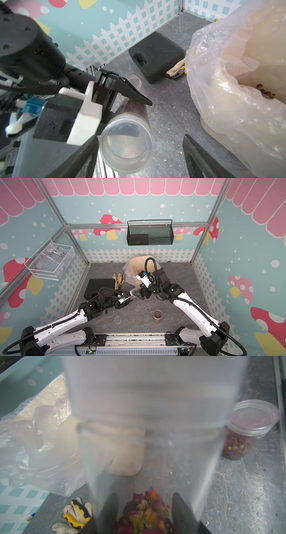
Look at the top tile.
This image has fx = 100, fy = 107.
1. What is the depth gap between the gripper fingertips and the jar located at [131, 119], along the approach direction only?
1.3 cm
2. Tell me the sideways offset of the jar located at [131, 119] relative to the end effector.
left: 1.0 cm
